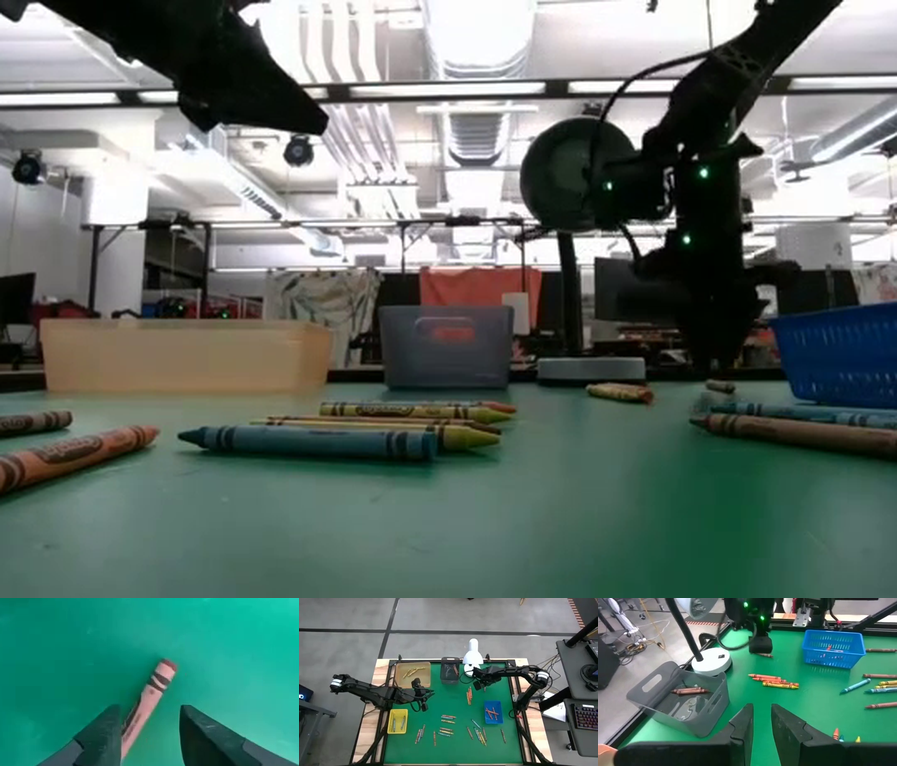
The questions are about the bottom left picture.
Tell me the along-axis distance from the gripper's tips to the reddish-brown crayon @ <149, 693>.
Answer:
Estimated 15 mm.
